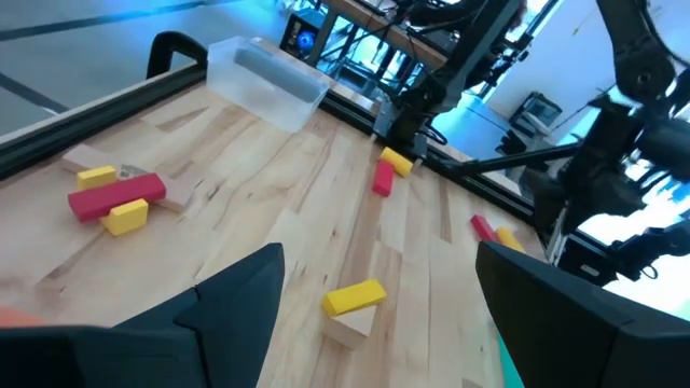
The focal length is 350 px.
To center the gripper on the red block at pixel x=92, y=203, go left or right?
=> Left.
I'm teleoperating. How do I nudge the gripper in its own frame to get to the wood block at pixel x=346, y=328?
=> 13 millimetres left, 175 millimetres down, 174 millimetres forward.
How far off are the gripper fingertips from the yellow block at pixel x=360, y=295?
=> 288 millimetres.
what is distance of the red block at pixel x=92, y=203 to the camera
=> 307 millimetres.
